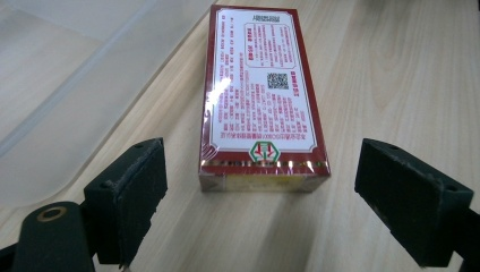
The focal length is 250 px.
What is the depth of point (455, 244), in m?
0.065
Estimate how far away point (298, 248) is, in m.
0.118
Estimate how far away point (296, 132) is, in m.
0.118
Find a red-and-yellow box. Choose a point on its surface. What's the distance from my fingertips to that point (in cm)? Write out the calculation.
Where the fingertips would meet: at (261, 152), depth ≈ 11.4 cm
Red-and-yellow box: at (260, 96), depth ≈ 12.7 cm
Forward = object depth - fingertip depth = 12.7 - 11.4 = 1.3 cm
Right of the fingertips ≈ 0.1 cm
Down from the fingertips ≈ -2.8 cm
Total distance = sqrt(forward^2 + right^2 + down^2) = sqrt(1.3^2 + 0.1^2 + (-2.8)^2) = 3.1 cm
